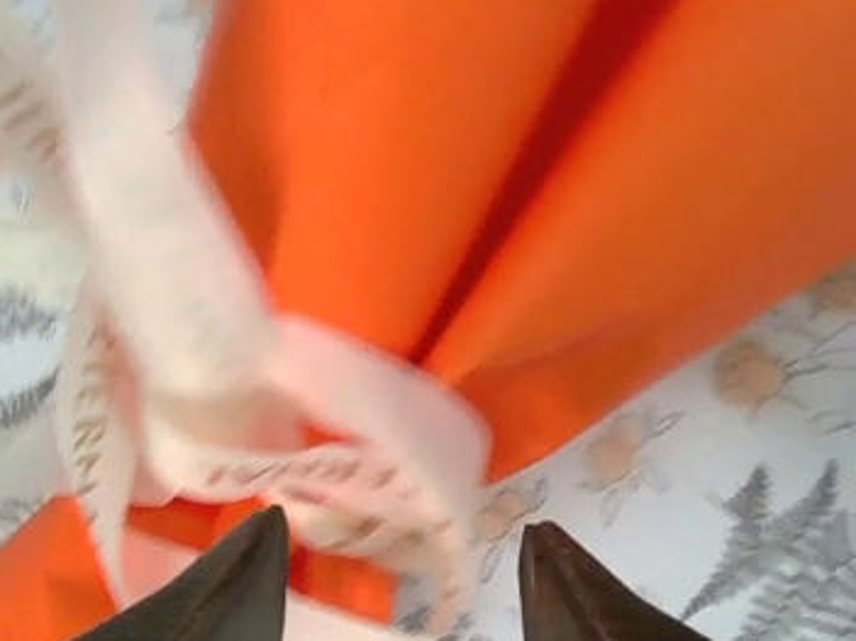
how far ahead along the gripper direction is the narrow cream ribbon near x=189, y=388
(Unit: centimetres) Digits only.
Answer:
4.9
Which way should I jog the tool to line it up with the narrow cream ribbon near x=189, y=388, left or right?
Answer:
left
